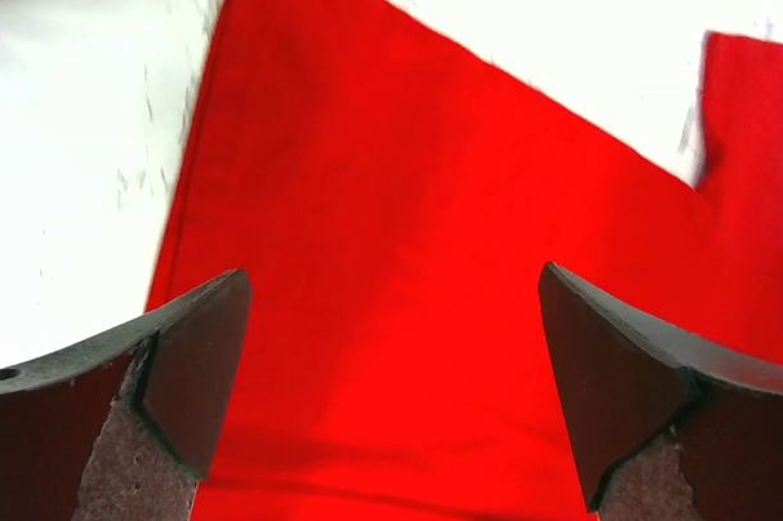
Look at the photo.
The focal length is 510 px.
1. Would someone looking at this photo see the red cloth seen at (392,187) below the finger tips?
no
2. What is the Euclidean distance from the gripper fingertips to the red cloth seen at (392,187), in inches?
around 4.9 in
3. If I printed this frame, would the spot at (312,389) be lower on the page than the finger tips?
yes
